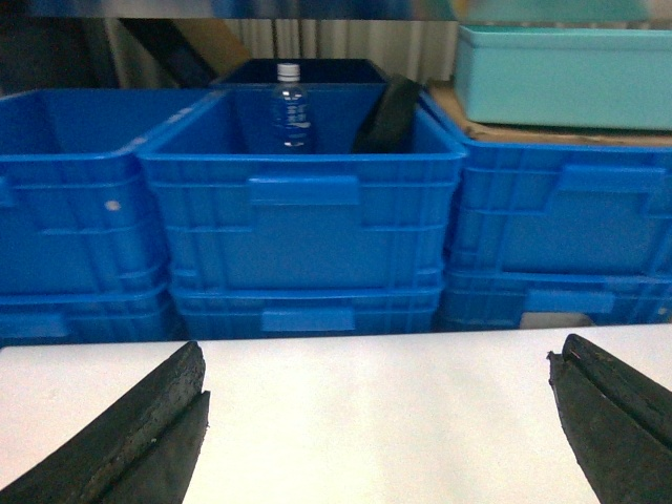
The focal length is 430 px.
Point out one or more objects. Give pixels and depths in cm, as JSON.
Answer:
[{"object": "table", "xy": [377, 419], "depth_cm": 39.1}]

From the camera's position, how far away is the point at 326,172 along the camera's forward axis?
398 millimetres

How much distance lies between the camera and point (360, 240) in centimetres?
44.3

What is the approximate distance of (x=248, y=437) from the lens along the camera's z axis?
37.4 cm

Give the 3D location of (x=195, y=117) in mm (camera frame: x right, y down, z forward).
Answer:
(-192, -187, 547)

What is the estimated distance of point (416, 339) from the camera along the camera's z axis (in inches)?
18.98

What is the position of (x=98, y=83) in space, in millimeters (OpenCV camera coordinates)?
(-579, -420, 992)

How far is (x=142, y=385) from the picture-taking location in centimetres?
8.3

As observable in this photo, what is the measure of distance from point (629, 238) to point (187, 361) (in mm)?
544

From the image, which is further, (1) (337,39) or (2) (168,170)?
(1) (337,39)

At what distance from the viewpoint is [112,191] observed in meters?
0.40

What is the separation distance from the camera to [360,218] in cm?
42.8

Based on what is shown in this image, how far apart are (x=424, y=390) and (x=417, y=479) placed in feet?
0.32

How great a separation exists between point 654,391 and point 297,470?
319 millimetres

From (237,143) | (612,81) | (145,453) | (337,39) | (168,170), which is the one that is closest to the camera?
(145,453)

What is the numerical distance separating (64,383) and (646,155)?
2.091 ft

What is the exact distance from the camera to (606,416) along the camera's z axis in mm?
80
